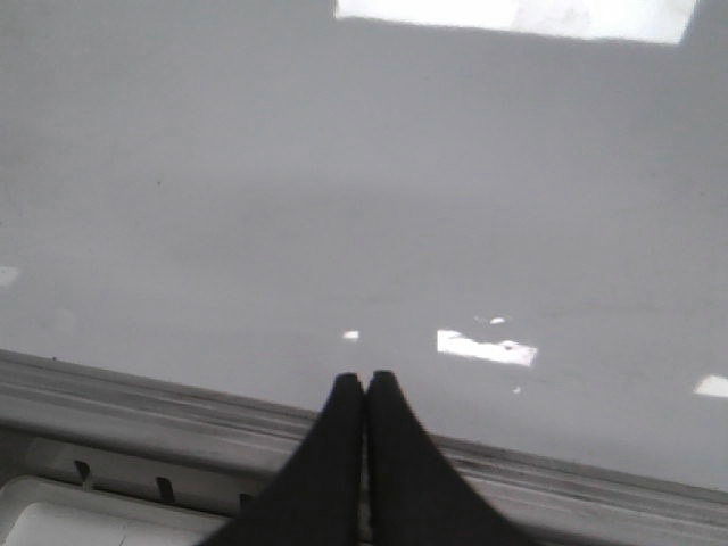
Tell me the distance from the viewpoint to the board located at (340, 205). 15.8 centimetres
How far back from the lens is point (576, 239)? 15.4 centimetres
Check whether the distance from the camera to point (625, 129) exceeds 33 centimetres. no
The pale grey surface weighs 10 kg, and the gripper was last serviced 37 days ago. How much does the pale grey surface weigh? The pale grey surface weighs 10 kg.
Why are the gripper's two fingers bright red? The gripper's two fingers are actually dark, close to black, not red.
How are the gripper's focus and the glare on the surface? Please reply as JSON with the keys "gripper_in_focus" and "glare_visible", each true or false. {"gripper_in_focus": false, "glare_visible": true}
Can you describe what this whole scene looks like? A smooth, pale grey surface fills most of the view, with a ridged metallic-looking edge running along its lower side. Below that edge, at the bottom left, there is a pale piece with rounded corners and a few dark slots. Two dark gripper fingers reach in from the bottom of the photo.
